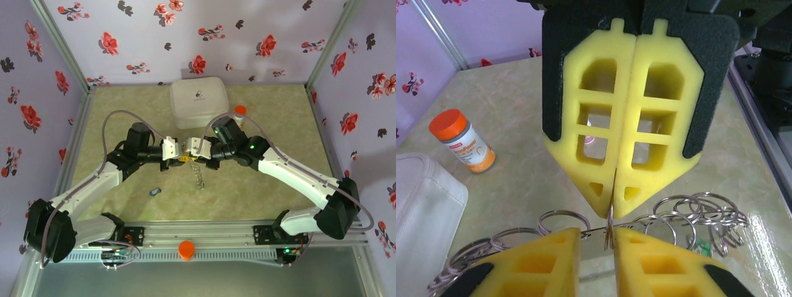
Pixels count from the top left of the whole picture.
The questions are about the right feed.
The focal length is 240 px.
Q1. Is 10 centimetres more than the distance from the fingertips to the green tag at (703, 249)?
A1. Nope

